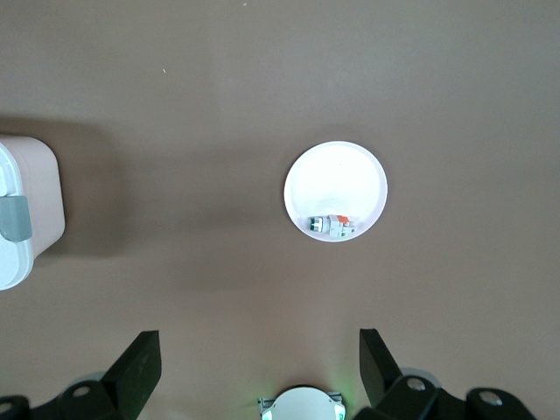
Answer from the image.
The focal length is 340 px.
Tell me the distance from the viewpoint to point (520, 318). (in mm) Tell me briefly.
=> In this image, the depth of point (520, 318) is roughly 710 mm.
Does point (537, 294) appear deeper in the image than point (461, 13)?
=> Yes.
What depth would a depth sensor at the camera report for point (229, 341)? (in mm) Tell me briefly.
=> The range from the camera to point (229, 341) is 712 mm.
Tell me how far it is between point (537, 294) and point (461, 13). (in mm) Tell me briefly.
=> Straight-line distance, point (537, 294) to point (461, 13): 567 mm.
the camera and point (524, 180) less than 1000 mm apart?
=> Yes.
